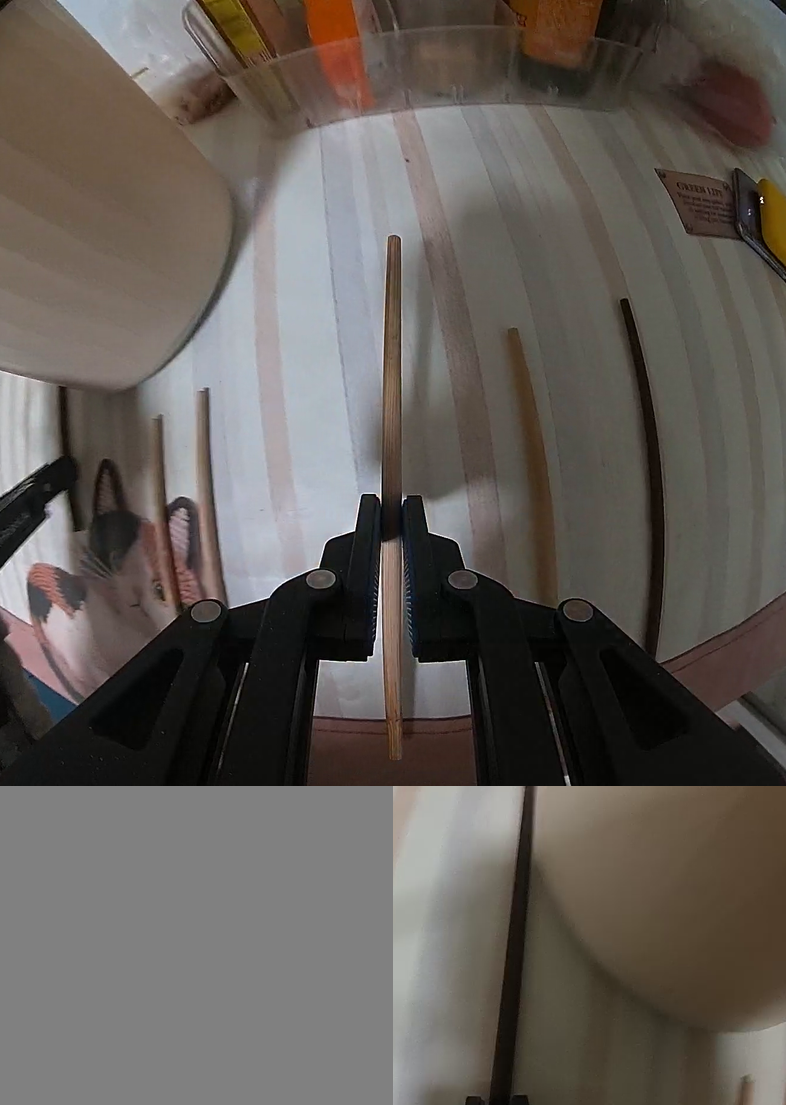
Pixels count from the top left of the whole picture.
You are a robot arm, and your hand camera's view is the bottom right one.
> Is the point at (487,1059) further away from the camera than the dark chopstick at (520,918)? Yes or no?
no
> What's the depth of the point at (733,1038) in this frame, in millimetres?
139 millimetres.
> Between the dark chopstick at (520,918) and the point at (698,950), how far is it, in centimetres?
Looks like 7.0 centimetres.
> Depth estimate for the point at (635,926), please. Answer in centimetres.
Estimated at 10.2 centimetres.
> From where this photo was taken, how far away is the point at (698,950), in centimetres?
9.4 centimetres.
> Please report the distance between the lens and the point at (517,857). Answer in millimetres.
The point at (517,857) sits about 145 millimetres away.
